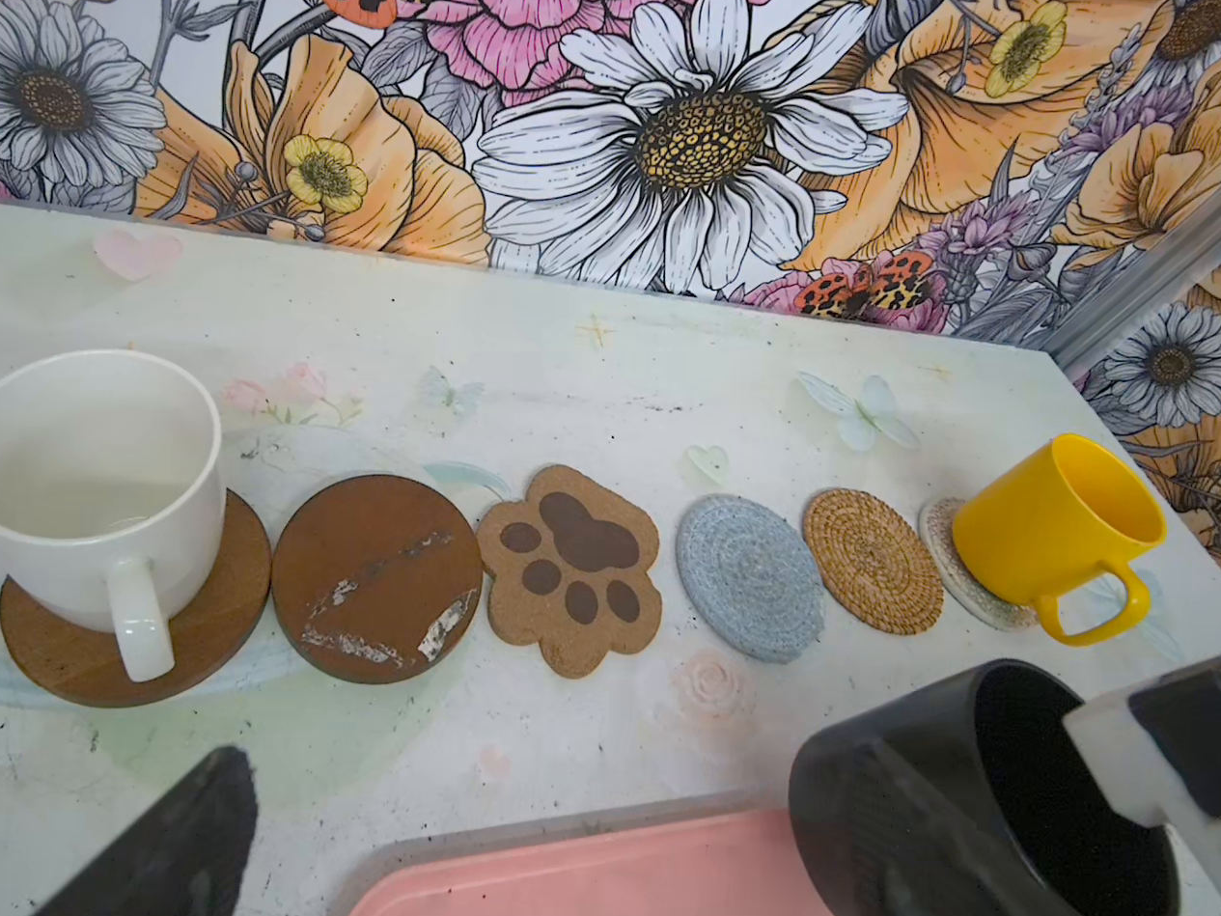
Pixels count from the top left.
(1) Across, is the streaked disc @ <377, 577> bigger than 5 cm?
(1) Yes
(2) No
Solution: 1
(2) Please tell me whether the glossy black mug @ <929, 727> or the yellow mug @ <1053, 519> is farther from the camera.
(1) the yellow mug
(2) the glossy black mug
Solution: 1
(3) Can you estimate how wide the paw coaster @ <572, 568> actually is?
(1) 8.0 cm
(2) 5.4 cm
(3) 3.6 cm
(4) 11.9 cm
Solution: 4
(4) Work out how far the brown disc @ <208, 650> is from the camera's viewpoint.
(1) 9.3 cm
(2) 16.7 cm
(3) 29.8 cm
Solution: 3
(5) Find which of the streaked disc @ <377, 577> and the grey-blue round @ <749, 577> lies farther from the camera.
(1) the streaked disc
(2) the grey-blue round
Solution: 2
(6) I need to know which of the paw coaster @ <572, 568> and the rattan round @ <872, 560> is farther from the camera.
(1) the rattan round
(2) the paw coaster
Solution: 1
